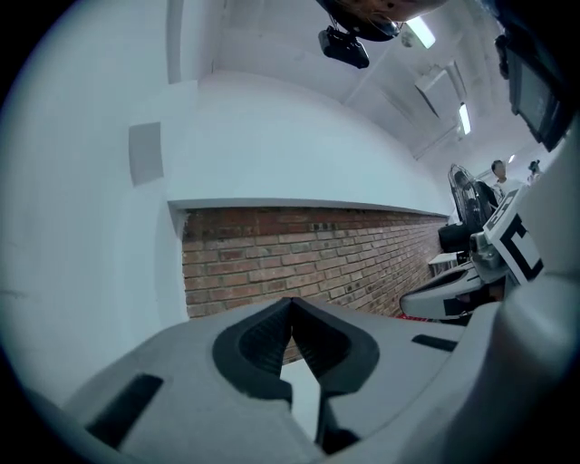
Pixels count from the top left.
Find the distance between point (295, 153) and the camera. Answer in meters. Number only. 0.759
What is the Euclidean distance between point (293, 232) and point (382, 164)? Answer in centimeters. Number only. 132.5
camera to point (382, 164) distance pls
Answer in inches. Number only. 48.7
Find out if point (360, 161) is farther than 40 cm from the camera Yes
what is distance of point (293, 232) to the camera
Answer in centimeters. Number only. 77.4
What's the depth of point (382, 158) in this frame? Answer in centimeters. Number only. 131.0
